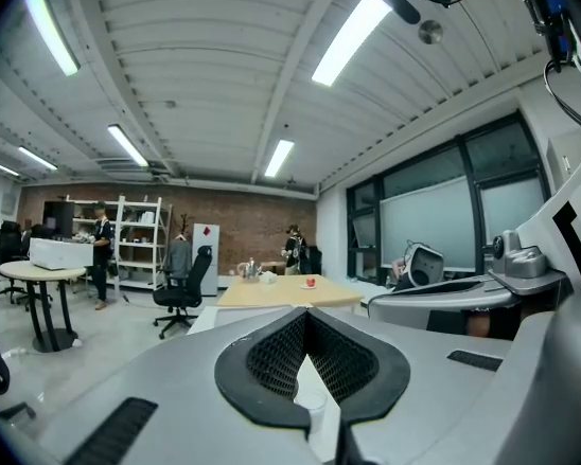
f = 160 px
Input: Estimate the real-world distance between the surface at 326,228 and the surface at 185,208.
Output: Approximately 353.8 centimeters.
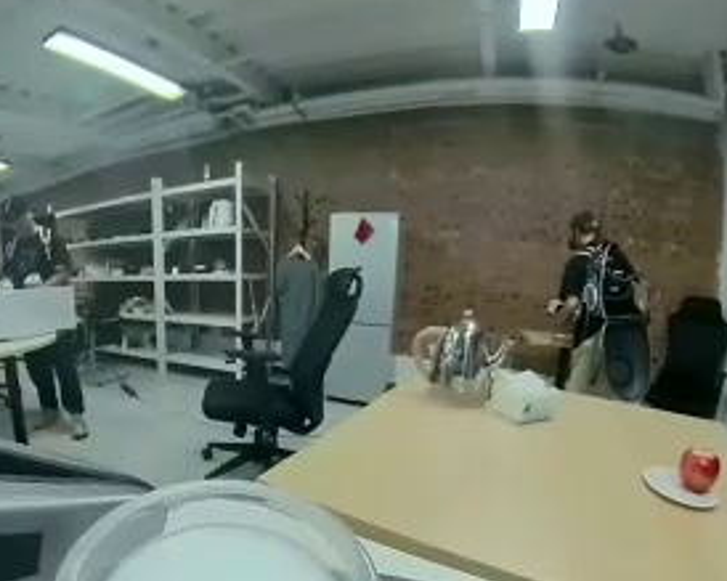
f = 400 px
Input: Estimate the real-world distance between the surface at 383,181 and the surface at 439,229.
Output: Approximately 62.9 centimeters.
